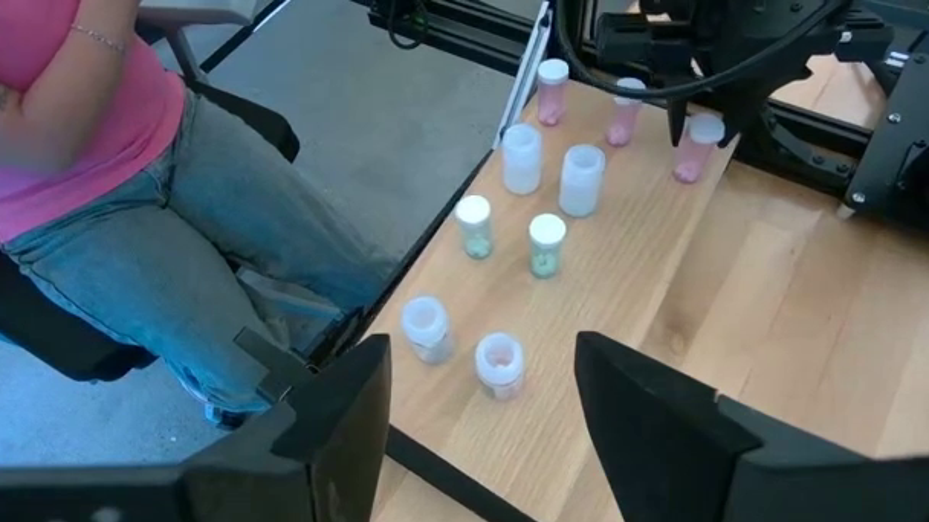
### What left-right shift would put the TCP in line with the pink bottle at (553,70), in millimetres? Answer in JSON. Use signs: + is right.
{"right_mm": 86}

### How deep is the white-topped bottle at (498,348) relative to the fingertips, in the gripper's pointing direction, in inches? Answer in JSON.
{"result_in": 7.9}

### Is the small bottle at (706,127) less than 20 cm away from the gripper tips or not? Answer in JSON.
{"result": false}

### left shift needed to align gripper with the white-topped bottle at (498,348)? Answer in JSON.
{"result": false}

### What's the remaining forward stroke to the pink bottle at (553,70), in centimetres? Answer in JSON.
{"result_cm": 39.7}

